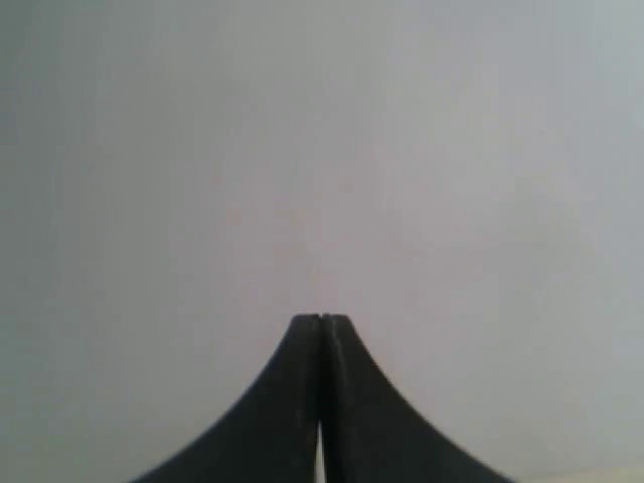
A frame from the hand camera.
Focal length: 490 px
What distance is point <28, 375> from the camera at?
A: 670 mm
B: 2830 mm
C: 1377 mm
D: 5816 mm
A
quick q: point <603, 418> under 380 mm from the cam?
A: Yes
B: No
B
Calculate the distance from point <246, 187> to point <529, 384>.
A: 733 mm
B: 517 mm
B
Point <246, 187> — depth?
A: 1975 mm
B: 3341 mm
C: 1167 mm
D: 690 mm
D
